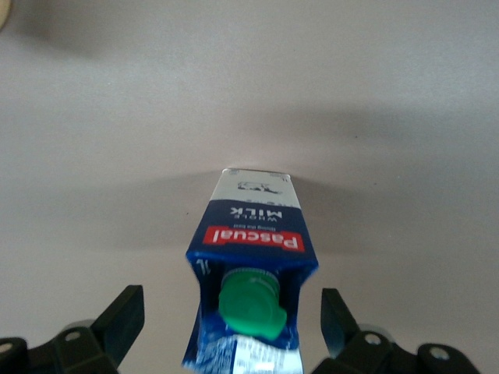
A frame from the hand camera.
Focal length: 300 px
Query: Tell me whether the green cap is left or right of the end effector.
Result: right
